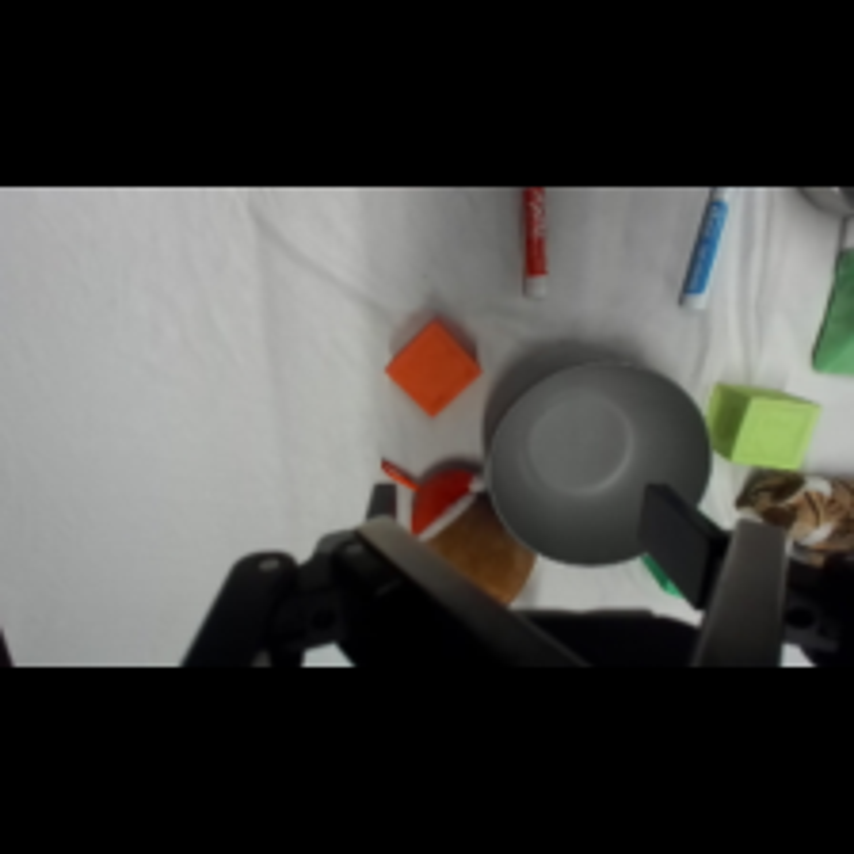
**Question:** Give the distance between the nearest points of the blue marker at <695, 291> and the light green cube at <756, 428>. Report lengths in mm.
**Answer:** 69

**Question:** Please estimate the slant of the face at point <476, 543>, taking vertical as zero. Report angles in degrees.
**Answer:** 30

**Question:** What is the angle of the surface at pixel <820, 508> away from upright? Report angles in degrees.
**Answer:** 69

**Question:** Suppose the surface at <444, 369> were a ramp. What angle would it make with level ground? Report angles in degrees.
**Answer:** 1

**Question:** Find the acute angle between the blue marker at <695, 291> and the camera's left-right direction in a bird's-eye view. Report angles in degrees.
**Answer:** 84

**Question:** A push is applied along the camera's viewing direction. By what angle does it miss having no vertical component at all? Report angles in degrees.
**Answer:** 73

